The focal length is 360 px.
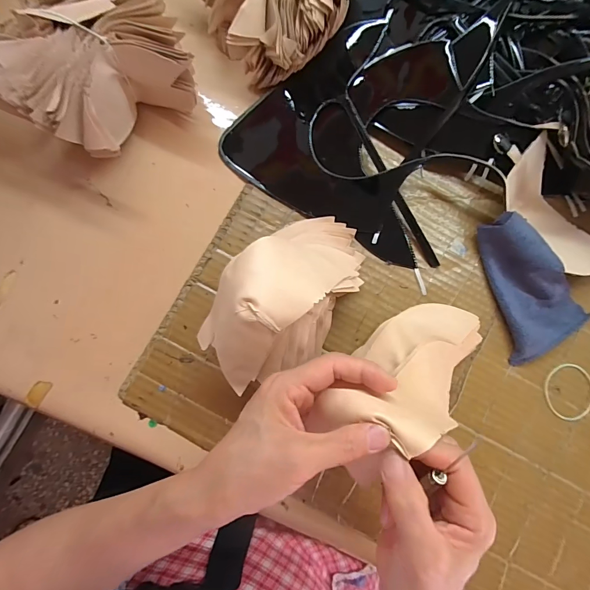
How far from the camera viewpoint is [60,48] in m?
0.314

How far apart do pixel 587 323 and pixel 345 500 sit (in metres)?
0.308

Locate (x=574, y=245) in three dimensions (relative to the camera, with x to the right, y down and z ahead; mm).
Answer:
(286, -50, 343)

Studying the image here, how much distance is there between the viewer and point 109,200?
1.258 feet

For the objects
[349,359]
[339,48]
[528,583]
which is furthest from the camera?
[339,48]

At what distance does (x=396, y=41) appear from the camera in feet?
1.178

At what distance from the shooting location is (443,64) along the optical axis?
1.120ft

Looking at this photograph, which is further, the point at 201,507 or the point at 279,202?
the point at 279,202

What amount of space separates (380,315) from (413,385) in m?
0.086

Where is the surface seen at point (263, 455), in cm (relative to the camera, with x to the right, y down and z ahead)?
(-1.7, 9.2, 20.9)

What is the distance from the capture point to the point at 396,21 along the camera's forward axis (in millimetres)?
360

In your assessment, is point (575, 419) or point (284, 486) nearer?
point (284, 486)

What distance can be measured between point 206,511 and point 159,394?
16.4 cm

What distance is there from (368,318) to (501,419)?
0.541 feet

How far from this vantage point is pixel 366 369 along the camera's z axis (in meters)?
0.227

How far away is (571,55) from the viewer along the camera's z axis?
0.320 metres

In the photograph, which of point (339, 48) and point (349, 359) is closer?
point (349, 359)

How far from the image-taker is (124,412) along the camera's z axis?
0.354 meters

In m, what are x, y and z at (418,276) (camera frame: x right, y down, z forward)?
(0.128, -0.019, 0.361)

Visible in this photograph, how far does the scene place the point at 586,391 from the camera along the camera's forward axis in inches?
13.64

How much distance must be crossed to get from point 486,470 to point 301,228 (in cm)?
30.0

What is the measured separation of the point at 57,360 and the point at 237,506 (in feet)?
0.831

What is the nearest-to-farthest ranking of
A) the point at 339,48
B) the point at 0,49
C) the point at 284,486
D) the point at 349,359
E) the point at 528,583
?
the point at 284,486, the point at 349,359, the point at 0,49, the point at 528,583, the point at 339,48
